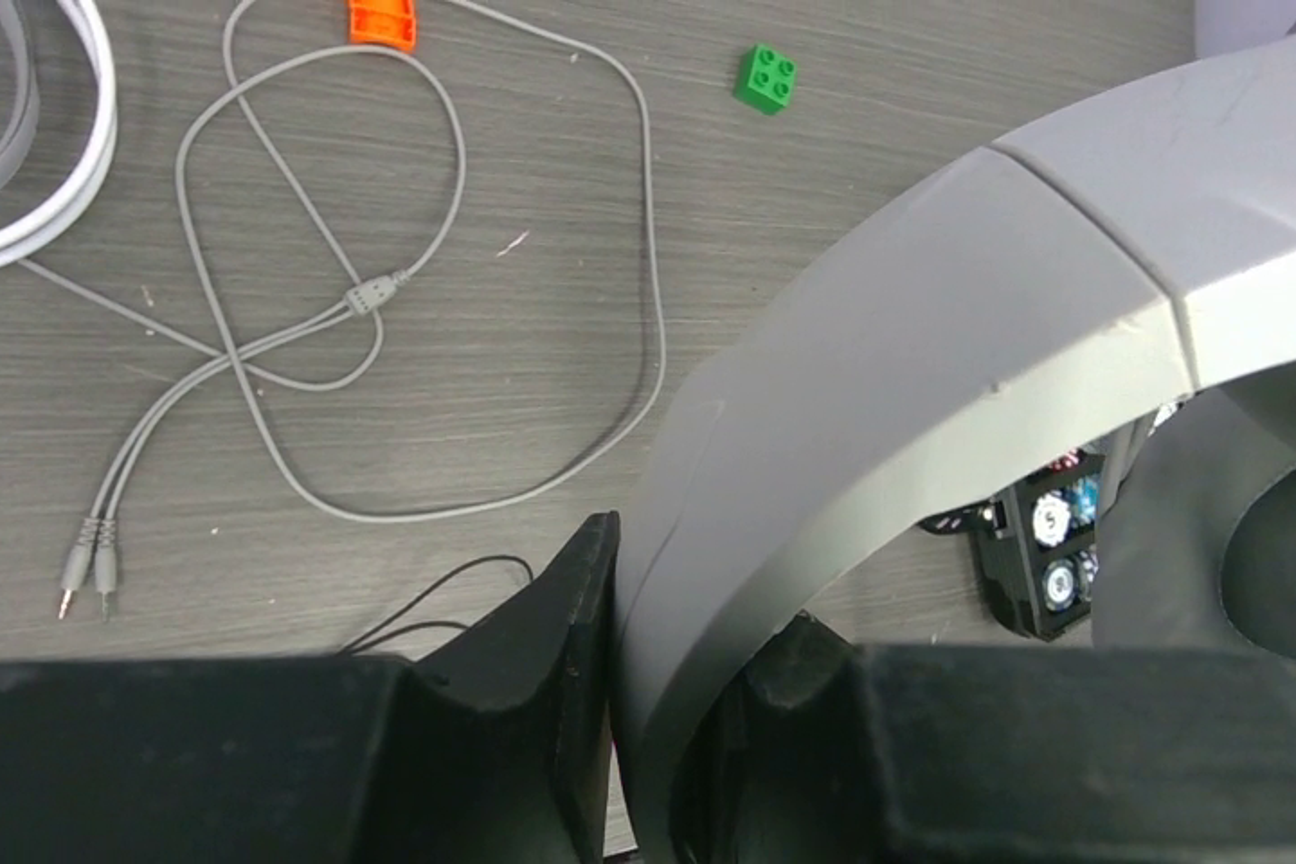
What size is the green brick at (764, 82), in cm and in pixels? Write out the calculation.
Real span: about 3.8 cm
Endpoints: (752, 104), (781, 54)
Apparent span = sqrt((781 - 752)^2 + (104 - 54)^2) = 58 px
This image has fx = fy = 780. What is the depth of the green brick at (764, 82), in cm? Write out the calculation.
Distance from the camera = focal length * real span / apparent span = 780 * 3.8 / 58 = 51.1 cm
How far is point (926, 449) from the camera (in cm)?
6.6
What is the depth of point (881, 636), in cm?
57.3
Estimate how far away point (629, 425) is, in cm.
48.2
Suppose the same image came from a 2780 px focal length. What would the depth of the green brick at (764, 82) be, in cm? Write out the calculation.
Distance from the camera = focal length * real span / apparent span = 2780 * 3.8 / 58 = 182.1 cm
